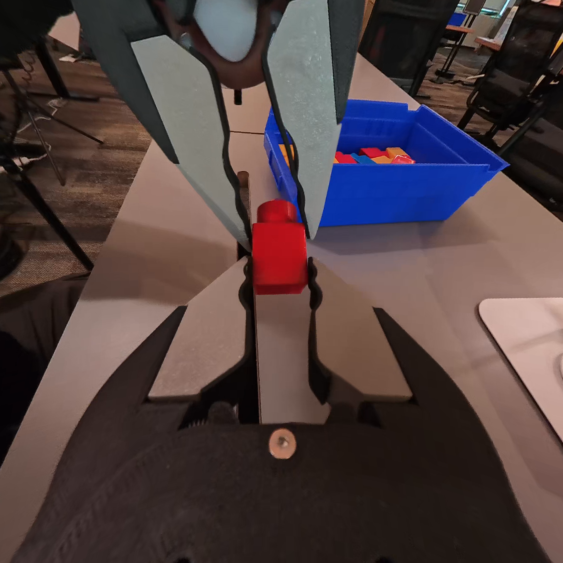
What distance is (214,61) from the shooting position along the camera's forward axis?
0.368 feet

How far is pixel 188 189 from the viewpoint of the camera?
36.9 centimetres

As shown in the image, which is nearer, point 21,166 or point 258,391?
point 258,391

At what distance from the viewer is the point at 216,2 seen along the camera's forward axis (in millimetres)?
89

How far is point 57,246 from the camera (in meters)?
1.206

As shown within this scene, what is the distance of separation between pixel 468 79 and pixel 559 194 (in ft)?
15.422

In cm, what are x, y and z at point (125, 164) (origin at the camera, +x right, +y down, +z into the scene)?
(-111.4, -83.0, 168.1)

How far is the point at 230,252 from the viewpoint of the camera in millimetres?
303

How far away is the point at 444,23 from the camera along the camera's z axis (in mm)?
1322

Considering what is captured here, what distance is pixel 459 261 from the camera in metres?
0.344

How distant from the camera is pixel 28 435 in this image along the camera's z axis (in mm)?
173

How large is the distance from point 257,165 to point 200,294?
40.2 centimetres

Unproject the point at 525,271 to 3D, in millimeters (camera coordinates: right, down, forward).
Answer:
(360, -15, 347)

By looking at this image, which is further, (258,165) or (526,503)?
(258,165)

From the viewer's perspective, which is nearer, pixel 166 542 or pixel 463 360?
pixel 166 542

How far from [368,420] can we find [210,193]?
0.116m
